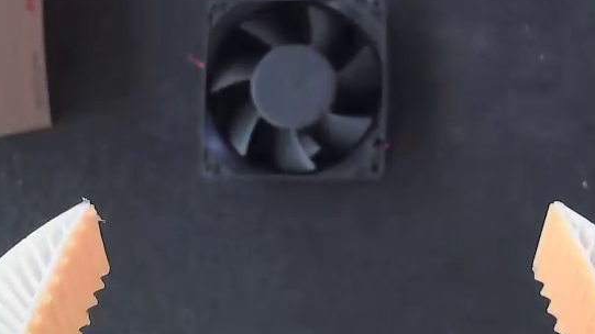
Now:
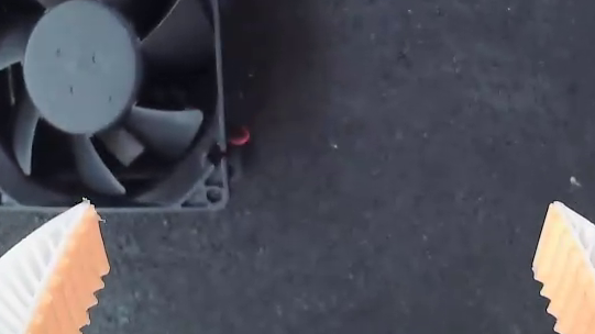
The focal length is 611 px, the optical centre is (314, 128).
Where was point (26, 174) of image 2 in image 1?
[241, 154]
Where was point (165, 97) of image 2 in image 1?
[348, 110]
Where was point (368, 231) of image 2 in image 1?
[459, 216]
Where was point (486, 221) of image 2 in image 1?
[534, 213]
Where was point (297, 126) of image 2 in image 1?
[418, 144]
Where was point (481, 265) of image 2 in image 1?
[530, 244]
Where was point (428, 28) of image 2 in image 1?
[500, 86]
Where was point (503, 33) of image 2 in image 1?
[545, 91]
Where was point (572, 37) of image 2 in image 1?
[587, 95]
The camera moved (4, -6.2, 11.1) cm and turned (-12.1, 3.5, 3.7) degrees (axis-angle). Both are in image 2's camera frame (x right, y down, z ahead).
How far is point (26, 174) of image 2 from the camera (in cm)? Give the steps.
Same point in image 1: (241, 154)
Lens distortion: too large to triangulate
Estimated depth: about 17.7 cm
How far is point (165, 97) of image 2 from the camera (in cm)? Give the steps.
Same point in image 1: (348, 110)
Lens distortion: small
Corrected for the turn = (348, 110) rotated by (12.1, -3.5, -3.7) degrees = (305, -23)
Parallax in x = 305 - 165 = 140 px
Pixels from centre = 305 - 314 = -9 px
Depth = (focal length * move right - pixels from centre * move ahead) / parallax = (611 * 4 - (-9) * 11.1) / 140 = (2444 - (-99.9)) / 140 = 2543.9 / 140 = 18.2 cm
